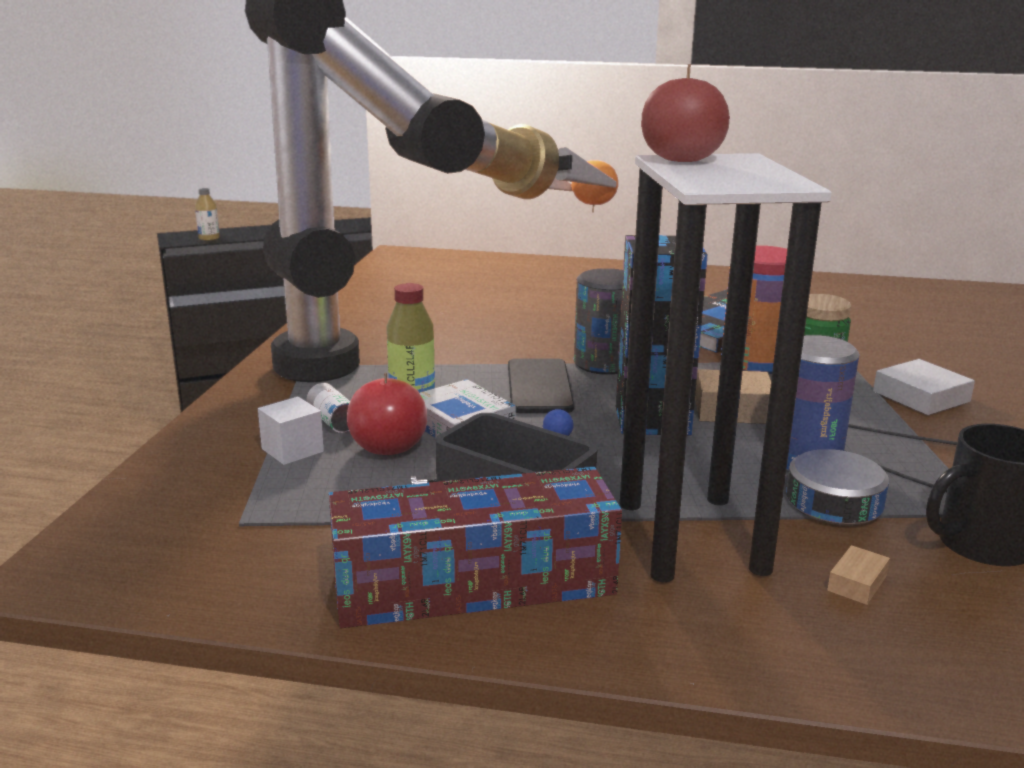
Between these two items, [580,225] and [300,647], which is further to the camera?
[580,225]

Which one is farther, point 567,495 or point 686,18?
point 686,18

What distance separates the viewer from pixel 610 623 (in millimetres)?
742

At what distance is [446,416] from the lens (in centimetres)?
99.6

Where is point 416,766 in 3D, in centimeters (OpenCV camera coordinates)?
(-17.3, 69.1, 180.8)

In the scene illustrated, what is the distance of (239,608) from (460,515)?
0.603ft

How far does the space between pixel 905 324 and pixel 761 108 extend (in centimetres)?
39.8

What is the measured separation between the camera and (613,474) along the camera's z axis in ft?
3.116

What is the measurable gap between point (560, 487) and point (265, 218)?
5.056m

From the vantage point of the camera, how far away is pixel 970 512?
0.815m

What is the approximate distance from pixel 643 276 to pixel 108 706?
63.47 inches

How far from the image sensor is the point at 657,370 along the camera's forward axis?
100.0 cm

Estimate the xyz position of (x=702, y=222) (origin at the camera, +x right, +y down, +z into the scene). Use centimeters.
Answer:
(12.9, -10.9, 67.6)

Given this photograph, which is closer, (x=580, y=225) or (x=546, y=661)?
(x=546, y=661)

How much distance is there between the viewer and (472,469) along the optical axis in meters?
0.853

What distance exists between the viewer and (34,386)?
3.369 m

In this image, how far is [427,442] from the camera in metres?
1.008
